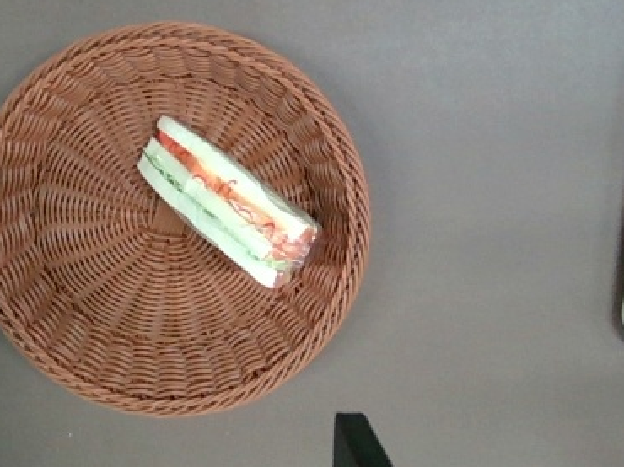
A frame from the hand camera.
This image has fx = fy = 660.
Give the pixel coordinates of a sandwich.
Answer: (226, 201)
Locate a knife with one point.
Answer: No knife in this image
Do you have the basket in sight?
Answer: Yep
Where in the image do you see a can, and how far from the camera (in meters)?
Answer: Not found
